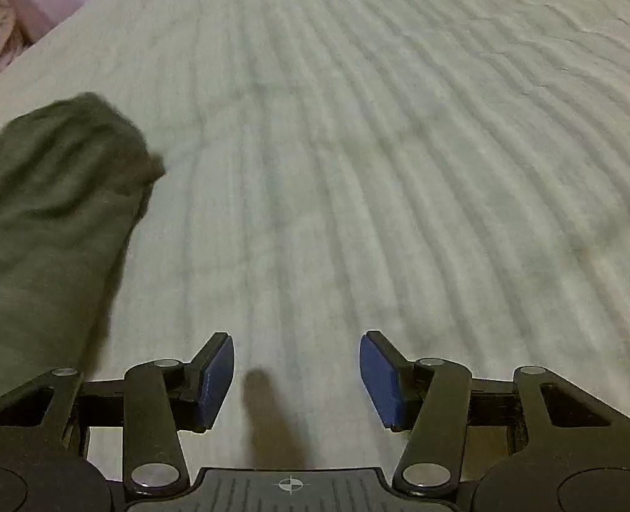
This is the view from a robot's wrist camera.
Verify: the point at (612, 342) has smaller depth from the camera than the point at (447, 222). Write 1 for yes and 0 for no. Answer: 1
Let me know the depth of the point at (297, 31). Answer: About 37.2cm.
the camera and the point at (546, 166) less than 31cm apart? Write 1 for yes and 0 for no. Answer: 1
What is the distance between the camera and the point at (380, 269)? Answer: 20.2cm from the camera.
